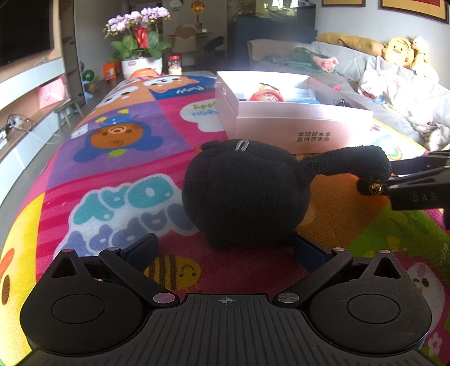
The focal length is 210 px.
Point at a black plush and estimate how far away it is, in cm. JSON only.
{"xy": [244, 194], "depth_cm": 11.4}
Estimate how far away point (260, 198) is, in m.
0.113
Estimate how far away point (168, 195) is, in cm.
19.4
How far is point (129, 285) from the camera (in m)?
0.064
